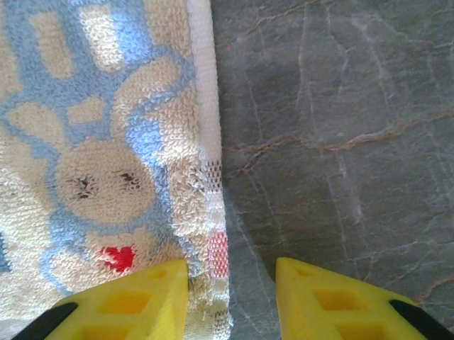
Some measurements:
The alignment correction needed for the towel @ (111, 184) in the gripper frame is 1.5 inches to the left and 1.1 inches up.
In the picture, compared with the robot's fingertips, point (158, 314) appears lower.
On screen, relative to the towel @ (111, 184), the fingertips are lower.
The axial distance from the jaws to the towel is 0.4 inches.
